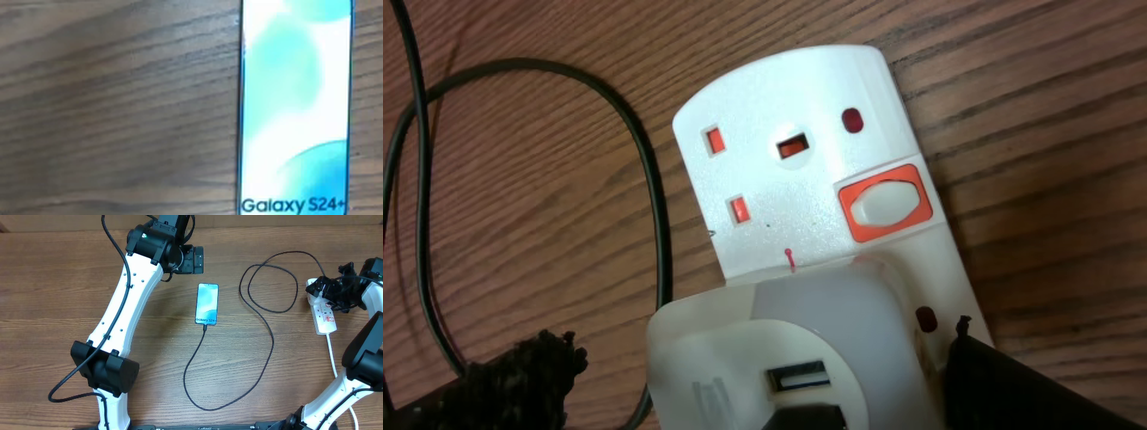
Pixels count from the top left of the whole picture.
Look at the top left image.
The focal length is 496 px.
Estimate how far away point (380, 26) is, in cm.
34.6
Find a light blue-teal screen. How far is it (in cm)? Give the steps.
Position in the image: (296, 104)
Opposite edges: (242, 105), (349, 107)
Size in pixels = sqrt((349 - 242)^2 + (107 - 105)^2) = 107 px
Physical size: about 7.2 cm
Distance from the camera = focal length * physical size / size in pixels = 496 * 7.2 / 107 = 33.4 cm
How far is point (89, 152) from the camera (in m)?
0.32
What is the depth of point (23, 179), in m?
0.31
